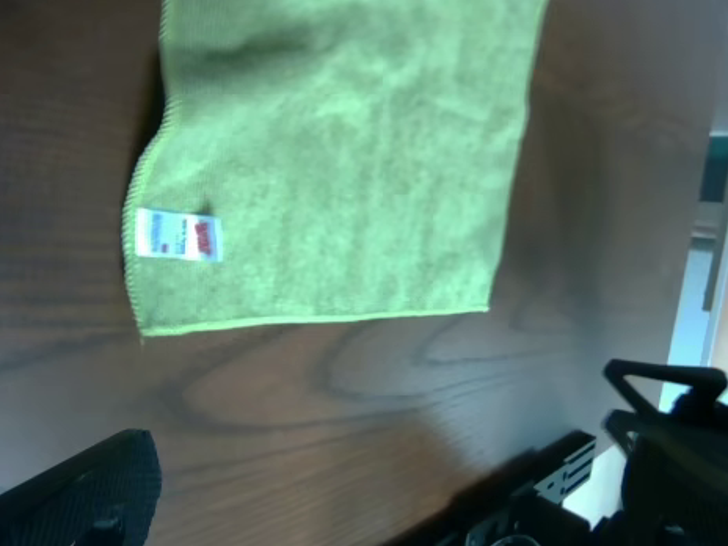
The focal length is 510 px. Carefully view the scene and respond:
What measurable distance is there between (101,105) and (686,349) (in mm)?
1284

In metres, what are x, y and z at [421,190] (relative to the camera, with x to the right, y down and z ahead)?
(0.040, -0.057, 0.356)

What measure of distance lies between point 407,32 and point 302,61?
0.284 ft

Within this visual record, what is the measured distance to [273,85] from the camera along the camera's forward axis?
26.1 cm

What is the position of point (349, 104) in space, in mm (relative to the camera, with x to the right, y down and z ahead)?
(-8, -98, 297)

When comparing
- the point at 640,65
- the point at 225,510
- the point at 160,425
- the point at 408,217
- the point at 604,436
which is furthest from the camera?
the point at 604,436

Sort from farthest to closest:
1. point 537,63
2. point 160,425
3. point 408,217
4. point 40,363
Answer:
point 537,63 > point 408,217 > point 160,425 > point 40,363

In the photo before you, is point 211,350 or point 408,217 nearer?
point 211,350

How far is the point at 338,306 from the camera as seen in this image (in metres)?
0.321

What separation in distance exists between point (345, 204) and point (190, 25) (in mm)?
125

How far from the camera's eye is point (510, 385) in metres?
0.503

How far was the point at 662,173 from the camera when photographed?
0.694 meters

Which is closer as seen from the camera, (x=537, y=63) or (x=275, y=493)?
(x=275, y=493)

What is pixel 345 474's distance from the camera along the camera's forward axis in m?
0.358

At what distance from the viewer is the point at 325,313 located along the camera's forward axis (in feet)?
1.033

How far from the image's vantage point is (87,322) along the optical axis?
22.3 centimetres

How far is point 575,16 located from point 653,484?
0.480 meters

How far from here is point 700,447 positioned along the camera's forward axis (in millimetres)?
272

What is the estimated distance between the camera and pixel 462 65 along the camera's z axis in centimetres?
36.0

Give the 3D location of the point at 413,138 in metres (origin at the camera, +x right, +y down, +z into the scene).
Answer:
(0.033, -0.089, 0.340)

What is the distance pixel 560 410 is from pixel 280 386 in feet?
1.412

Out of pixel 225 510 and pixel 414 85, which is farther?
pixel 414 85

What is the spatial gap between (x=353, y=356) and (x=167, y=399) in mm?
125
